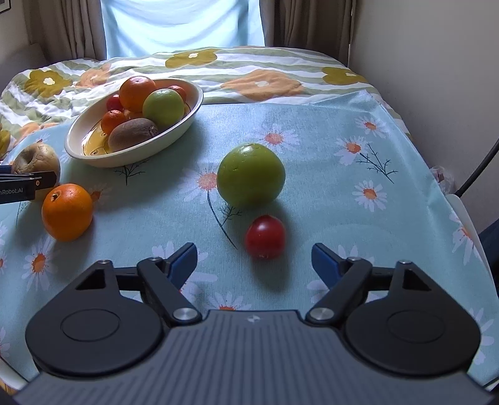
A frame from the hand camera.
Fingers open to 1 centimetre. Is the small red tomato at pixel (265, 236) narrow enough for them? Answer: No.
Toward the orange at pixel (67, 212), how far does the small red tomato at pixel (265, 236) need to go in each camera direction: left/right, up/down, forward/back? I need it in cm. Answer: Left by 17.0 centimetres / up by 1.4 centimetres / back by 0.8 centimetres.
Given the green fruit at pixel (251, 179), is the orange at pixel (67, 212) left or right of it in the image? Answer: Left.
